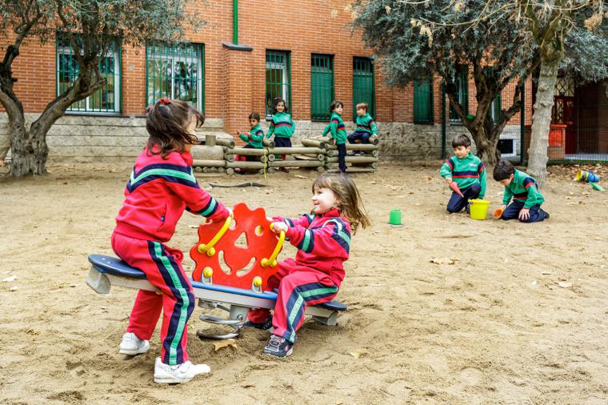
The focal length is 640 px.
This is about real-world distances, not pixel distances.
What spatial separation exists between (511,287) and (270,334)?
2.47m

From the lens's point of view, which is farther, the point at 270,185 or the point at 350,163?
the point at 350,163

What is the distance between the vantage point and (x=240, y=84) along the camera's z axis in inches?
717

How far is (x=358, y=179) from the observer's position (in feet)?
48.8

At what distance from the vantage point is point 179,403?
330 centimetres

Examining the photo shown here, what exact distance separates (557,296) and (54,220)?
647cm

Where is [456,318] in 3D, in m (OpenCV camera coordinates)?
(1.15, 0.88, 4.86)

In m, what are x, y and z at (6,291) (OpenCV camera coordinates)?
(-2.51, 0.75, 5.41)

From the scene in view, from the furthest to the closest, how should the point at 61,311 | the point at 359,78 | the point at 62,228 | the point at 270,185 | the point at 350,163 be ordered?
the point at 359,78 → the point at 350,163 → the point at 270,185 → the point at 62,228 → the point at 61,311

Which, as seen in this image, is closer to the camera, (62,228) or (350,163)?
(62,228)

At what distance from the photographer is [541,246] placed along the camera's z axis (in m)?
7.62

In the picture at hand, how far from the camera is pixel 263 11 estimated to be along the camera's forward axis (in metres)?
18.9

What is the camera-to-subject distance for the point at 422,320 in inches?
189

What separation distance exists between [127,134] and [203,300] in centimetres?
1405

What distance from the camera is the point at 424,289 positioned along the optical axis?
5.66 m

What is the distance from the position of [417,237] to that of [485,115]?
421 inches

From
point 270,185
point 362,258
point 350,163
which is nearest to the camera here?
point 362,258

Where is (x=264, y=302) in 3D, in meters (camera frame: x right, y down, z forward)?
(-0.26, 0.66, 4.26)

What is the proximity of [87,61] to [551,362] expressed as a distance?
11.6 metres

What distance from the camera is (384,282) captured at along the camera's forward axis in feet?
19.2

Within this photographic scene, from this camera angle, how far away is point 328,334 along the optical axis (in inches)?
179

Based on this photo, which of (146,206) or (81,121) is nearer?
(146,206)

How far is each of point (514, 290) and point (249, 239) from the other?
8.70 feet
